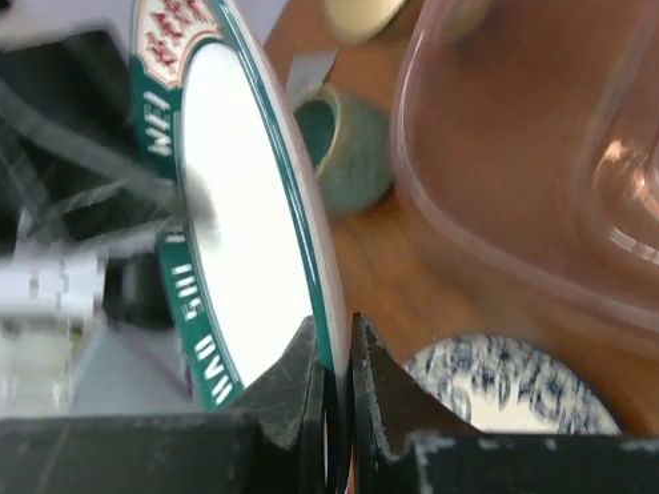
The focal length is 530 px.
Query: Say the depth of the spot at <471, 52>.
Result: The spot at <471, 52> sits about 45.1 cm away.
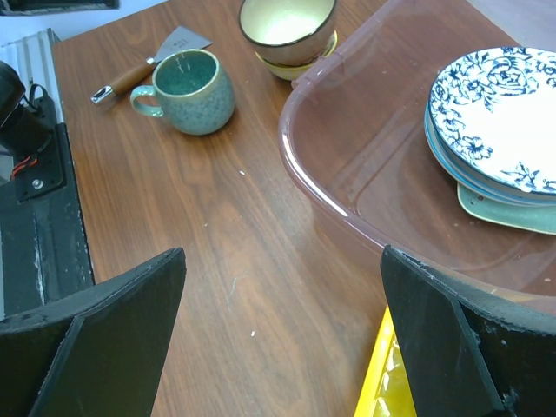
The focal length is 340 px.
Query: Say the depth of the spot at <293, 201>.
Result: The spot at <293, 201> sits about 44.8 cm away.
